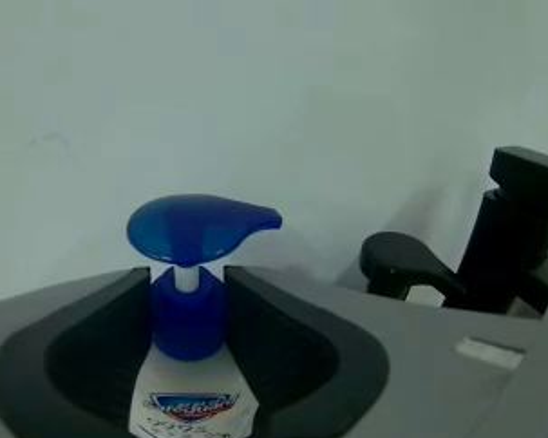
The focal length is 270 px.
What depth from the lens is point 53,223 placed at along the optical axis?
0.096 meters

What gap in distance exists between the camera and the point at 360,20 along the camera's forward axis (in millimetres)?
116

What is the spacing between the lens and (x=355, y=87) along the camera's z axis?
131mm

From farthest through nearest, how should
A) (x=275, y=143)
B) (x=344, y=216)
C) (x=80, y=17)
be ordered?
(x=344, y=216)
(x=275, y=143)
(x=80, y=17)

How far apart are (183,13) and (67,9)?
0.152 ft

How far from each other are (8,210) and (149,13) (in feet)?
0.350

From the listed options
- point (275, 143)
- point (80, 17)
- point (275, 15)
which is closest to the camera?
point (80, 17)

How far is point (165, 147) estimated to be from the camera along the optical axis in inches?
4.04

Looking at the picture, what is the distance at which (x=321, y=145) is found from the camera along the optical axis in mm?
136

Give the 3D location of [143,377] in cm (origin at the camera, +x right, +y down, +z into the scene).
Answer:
(-7.6, 10.9, 16.3)

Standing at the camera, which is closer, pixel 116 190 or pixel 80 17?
pixel 80 17

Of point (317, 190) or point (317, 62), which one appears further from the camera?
point (317, 190)

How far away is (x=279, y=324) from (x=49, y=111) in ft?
0.365

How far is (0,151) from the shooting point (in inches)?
2.84

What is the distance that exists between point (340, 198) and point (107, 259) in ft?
0.413

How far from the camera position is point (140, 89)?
0.087 meters

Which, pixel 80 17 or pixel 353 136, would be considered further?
pixel 353 136

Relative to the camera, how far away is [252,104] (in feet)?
0.361

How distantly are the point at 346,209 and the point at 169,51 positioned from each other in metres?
0.127

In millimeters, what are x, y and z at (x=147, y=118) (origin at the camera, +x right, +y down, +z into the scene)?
(-49, -39, 94)

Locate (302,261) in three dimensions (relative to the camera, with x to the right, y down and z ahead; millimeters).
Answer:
(17, 25, 169)

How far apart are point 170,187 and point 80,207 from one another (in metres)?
0.042

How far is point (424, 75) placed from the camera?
150 mm
